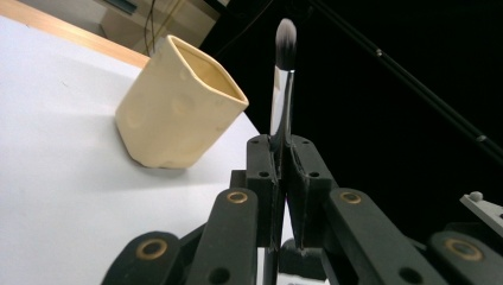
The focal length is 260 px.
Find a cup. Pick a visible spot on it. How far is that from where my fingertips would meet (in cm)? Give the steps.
Where the fingertips would meet: at (274, 159), depth ≈ 11.4 cm
Cup: at (177, 101), depth ≈ 21.5 cm
Forward = object depth - fingertip depth = 21.5 - 11.4 = 10.1 cm
Right of the fingertips ≈ -7.2 cm
Down from the fingertips ≈ -4.2 cm
Straight-line distance = sqrt(forward^2 + right^2 + down^2) = sqrt(10.1^2 + (-7.2)^2 + (-4.2)^2) = 13.1 cm
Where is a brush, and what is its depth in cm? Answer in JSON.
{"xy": [282, 76], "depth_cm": 8.9}
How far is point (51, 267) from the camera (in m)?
0.149
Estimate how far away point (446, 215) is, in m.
0.893
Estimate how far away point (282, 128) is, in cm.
9.4
